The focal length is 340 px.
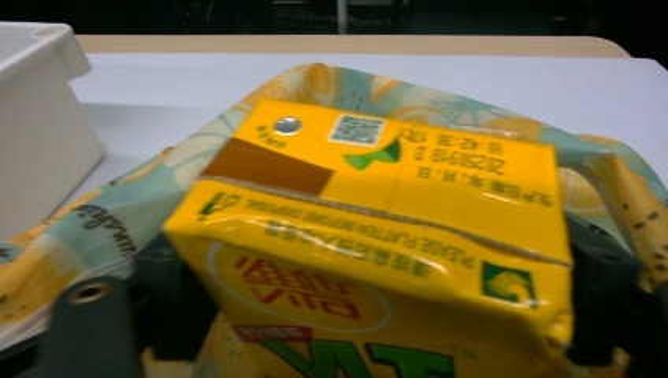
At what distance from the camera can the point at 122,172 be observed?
0.735 feet

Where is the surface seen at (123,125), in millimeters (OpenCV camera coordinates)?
(-159, -49, 259)

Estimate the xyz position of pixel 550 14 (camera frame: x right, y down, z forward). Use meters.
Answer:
(0.579, -0.465, 0.900)

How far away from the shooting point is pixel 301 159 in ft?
0.213

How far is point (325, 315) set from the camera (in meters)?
0.066

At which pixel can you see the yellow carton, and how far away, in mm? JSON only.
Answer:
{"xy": [378, 243], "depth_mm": 55}

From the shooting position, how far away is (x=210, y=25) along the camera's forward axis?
1.741 m

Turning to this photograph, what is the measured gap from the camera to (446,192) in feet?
0.200

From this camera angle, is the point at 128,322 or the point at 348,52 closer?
the point at 128,322

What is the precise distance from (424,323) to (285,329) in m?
0.031

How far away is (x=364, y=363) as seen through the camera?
74 millimetres

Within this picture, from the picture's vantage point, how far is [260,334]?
7.8 cm

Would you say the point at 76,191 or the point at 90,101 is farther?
the point at 90,101

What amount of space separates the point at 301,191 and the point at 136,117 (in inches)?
10.18

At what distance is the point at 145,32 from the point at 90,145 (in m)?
1.398

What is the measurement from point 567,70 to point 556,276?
312 mm

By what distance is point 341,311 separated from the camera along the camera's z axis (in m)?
0.063

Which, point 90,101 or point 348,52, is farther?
point 348,52
